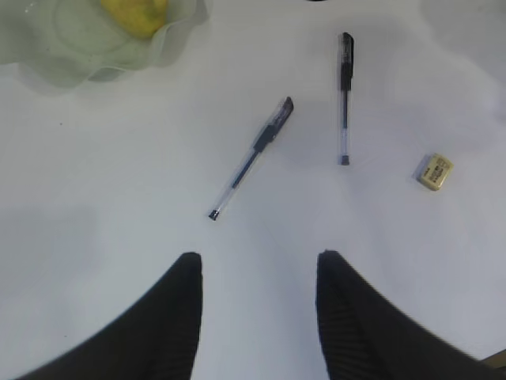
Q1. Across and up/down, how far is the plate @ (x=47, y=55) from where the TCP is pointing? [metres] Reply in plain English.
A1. It needs 0.217 meters to the left and 0.044 meters up.

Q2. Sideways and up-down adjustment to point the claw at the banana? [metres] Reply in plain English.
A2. About 0.117 meters to the left and 0.083 meters up.

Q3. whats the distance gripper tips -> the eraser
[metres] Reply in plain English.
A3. I estimate 0.332 meters.

